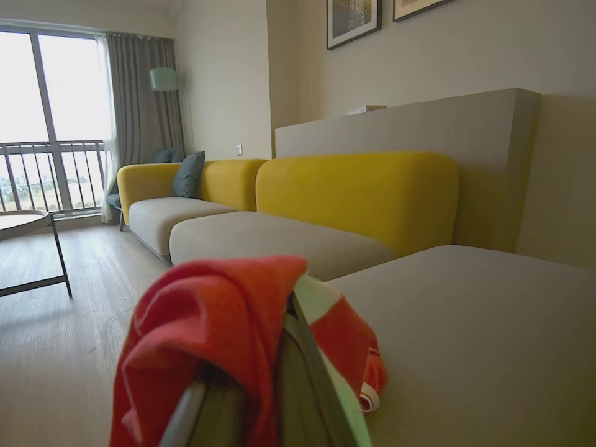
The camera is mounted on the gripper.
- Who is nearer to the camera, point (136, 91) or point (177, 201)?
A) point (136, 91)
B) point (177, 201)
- B) point (177, 201)
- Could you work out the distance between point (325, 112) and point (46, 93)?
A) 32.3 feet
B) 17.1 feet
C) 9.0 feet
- C) 9.0 feet
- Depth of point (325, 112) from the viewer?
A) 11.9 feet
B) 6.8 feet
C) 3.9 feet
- B) 6.8 feet
